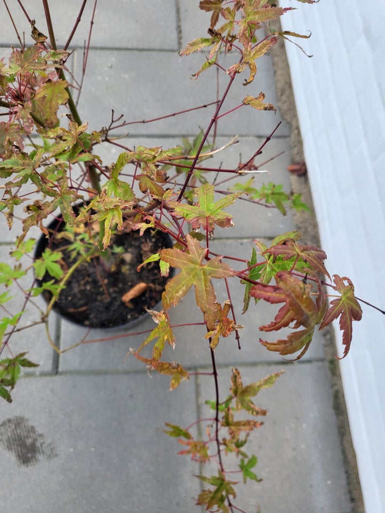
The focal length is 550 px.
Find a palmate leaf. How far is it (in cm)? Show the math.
Position in the image: (194, 278)
Endpoints: (186, 235), (213, 329)
Apparent size = √((213 - 186)² + (329 - 235)²) = 98 px
Actual size ≈ 7.4 cm
Distance from the camera = focal length × actual size / apparent size = 550 × 7.4 / 98 = 41.5 cm
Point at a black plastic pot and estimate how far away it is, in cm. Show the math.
Position in the image: (108, 279)
Endpoints: (40, 284), (171, 273)
Apparent size = √((171 - 40)² + (284 - 273)²) = 131 px
Actual size ≈ 17.1 cm
Distance from the camera = focal length × actual size / apparent size = 550 × 17.1 / 131 = 71.8 cm
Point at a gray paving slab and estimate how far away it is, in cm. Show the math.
Position in the image: (168, 94)
Endpoints: (77, 78), (279, 115)
Apparent size = √((279 - 77)² + (115 - 78)²) = 205 px
Actual size ≈ 32.5 cm
Distance from the camera = focal length × actual size / apparent size = 550 × 32.5 / 205 = 87.2 cm
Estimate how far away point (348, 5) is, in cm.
69.5
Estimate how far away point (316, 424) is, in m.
0.736
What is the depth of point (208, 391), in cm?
74.2
